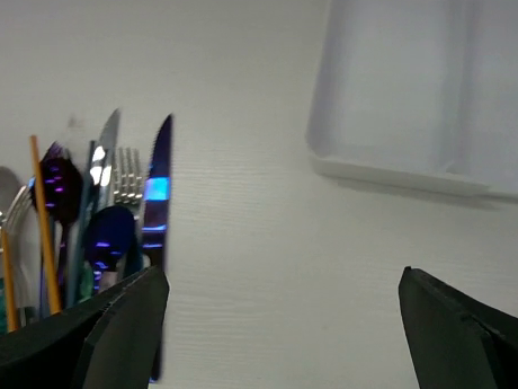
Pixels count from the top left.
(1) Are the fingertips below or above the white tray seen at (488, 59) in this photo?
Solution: below
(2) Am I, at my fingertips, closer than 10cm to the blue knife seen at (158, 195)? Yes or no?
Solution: no
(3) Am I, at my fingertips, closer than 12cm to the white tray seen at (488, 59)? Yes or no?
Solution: no
